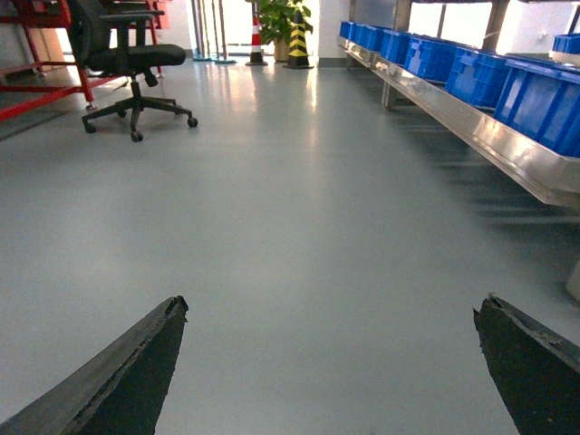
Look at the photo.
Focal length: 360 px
camera to the surface at [520, 153] distance pls
In mm, please. Answer: 894
camera to the surface at [418, 93] distance pls
In mm, please. Answer: 1568
camera to the surface at [519, 137] distance pls
In mm, please. Answer: 901
camera to the surface at [556, 91] distance pls
In mm, please. Answer: 822
camera to the surface at [521, 164] distance pls
In mm, please. Answer: 889
camera to the surface at [518, 101] distance pls
In mm, please. Answer: 959
distance camera the surface at [430, 86]
In mm, please. Answer: 1450
How far is the surface at [519, 137] away from the surface at [556, 91] in mm? Answer: 121
